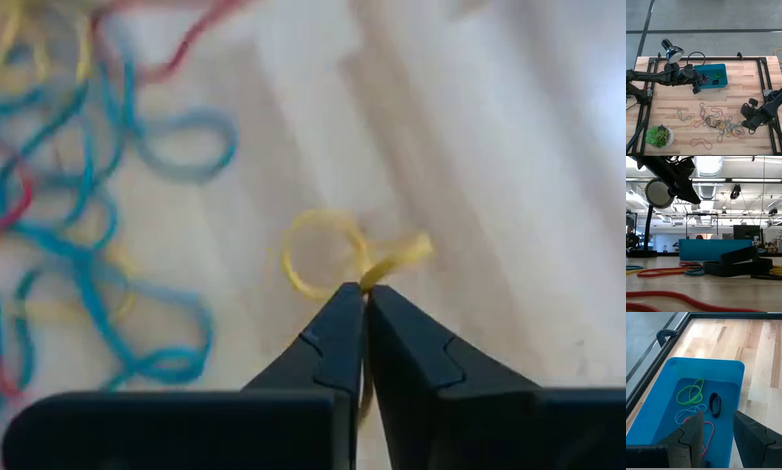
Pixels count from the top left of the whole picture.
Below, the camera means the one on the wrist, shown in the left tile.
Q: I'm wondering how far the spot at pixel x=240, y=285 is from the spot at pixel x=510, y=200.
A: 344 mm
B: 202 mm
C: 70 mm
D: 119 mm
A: D
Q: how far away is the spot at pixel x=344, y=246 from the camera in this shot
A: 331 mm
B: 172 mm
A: B
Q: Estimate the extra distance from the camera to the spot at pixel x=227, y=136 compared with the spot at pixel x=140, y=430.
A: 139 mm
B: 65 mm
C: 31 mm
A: A
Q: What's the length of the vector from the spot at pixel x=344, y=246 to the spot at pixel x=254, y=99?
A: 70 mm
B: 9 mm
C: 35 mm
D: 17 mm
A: A
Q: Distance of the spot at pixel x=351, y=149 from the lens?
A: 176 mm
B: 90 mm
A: A
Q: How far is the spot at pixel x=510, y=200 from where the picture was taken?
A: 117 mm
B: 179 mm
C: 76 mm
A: B
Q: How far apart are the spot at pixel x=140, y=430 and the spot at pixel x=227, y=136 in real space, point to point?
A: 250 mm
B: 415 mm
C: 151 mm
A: C
